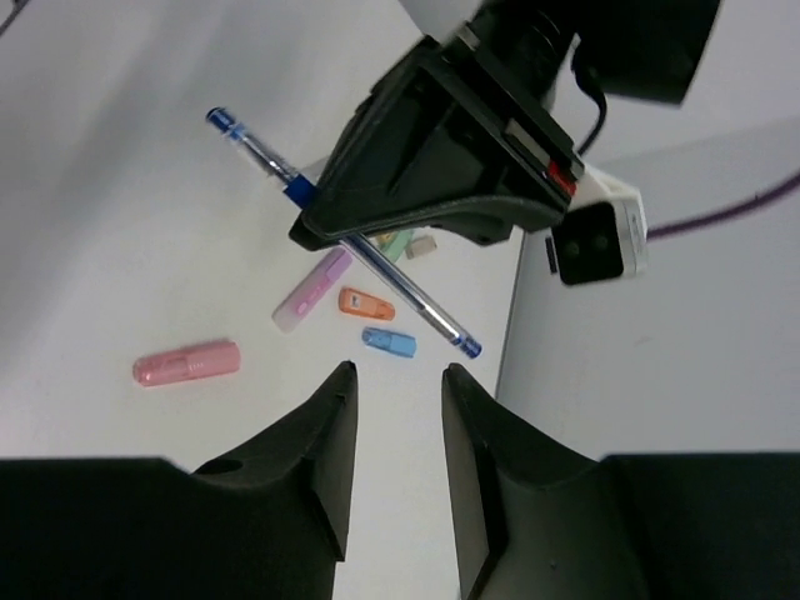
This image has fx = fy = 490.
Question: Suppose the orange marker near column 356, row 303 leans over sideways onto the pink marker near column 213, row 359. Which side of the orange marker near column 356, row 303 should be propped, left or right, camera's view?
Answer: Left.

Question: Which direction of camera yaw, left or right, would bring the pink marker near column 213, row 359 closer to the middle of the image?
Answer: Left.

